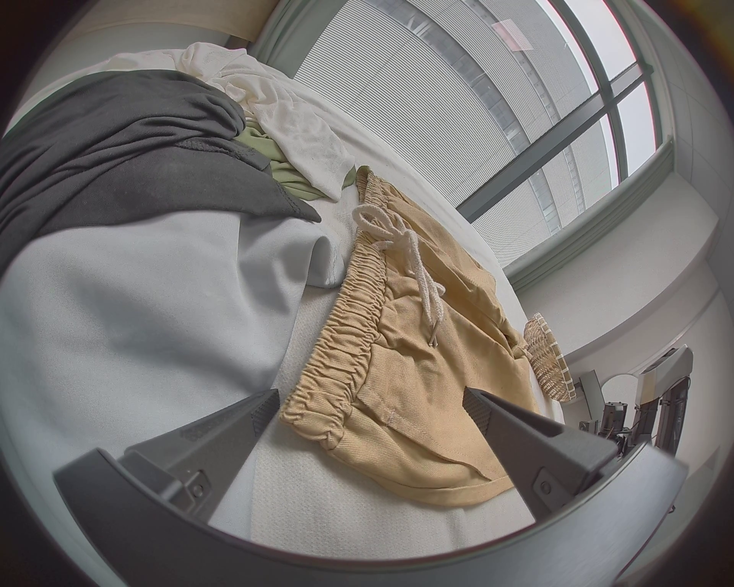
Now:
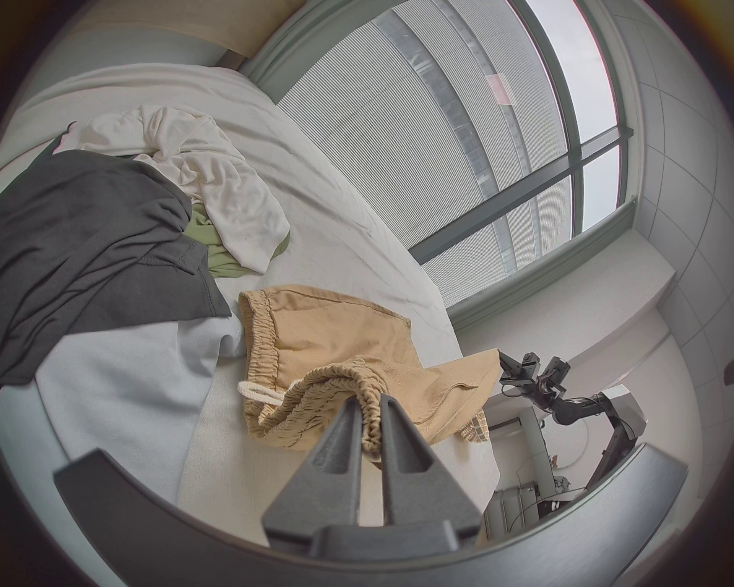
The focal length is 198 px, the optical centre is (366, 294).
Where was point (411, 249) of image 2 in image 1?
[456, 209]
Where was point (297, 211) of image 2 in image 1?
[352, 152]
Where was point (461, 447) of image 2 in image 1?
[547, 409]
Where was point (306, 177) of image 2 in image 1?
[348, 129]
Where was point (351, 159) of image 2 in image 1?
[381, 120]
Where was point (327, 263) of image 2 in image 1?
hidden
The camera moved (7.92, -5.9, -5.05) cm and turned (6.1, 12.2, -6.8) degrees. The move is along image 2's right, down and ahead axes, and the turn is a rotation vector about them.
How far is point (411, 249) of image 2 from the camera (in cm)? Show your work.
Same point in image 1: (456, 209)
Lens distortion: too large to triangulate
Depth by eye ≈ 150.7 cm
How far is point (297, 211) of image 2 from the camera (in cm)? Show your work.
Same point in image 1: (352, 152)
Lens distortion: too large to triangulate
Depth by eye ≈ 38.8 cm
